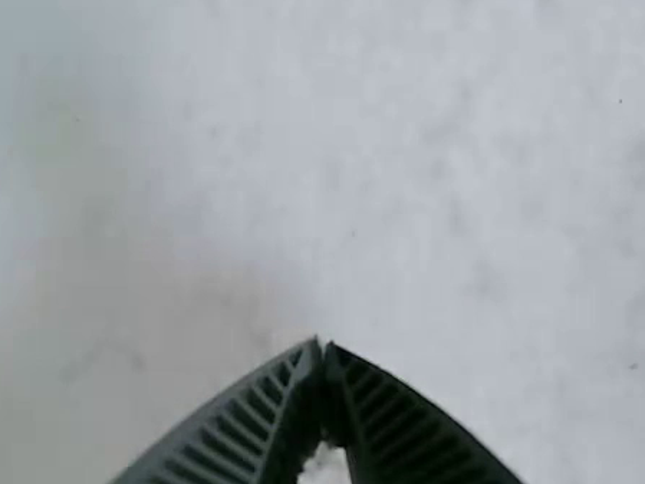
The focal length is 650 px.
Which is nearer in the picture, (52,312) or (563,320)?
(563,320)

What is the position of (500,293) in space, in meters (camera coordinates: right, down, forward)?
(0.043, 0.013, 0.155)

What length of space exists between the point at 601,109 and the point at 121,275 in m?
0.131

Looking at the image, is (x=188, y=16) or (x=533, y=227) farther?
(x=188, y=16)

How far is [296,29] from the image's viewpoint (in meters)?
0.179

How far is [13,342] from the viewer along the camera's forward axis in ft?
0.599

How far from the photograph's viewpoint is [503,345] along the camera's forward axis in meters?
0.153

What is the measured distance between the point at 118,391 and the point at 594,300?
12.2 centimetres

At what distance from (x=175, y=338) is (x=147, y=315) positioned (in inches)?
0.41

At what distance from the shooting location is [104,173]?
0.185 metres

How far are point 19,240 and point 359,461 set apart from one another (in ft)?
0.430

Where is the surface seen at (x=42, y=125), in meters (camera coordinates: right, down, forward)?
(-0.080, -0.034, 0.192)

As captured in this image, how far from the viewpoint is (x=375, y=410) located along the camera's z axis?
0.349ft

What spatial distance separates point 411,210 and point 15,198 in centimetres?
11.3

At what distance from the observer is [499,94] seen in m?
0.163

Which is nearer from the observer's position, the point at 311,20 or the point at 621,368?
the point at 621,368

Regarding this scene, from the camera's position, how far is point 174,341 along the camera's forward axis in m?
0.172

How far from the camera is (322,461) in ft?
0.516

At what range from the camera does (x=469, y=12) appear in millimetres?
168

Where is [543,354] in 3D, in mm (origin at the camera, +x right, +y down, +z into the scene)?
(52, 26, 151)
